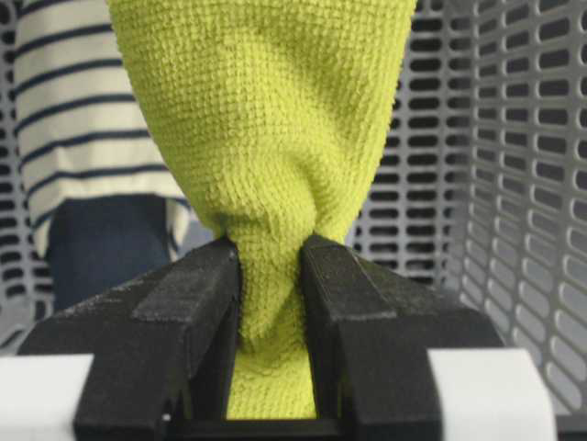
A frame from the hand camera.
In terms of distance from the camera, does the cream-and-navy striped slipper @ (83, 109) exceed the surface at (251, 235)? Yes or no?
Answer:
yes
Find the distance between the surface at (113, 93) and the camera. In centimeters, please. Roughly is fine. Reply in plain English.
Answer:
The surface at (113, 93) is at a depth of 33 centimetres.
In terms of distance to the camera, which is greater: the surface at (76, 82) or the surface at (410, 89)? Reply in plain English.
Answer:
For the surface at (76, 82) versus the surface at (410, 89), the deeper object is the surface at (410, 89).
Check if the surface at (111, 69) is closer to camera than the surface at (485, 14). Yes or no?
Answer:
yes
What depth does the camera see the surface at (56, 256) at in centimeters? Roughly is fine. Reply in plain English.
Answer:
The surface at (56, 256) appears at a camera distance of 37 centimetres.
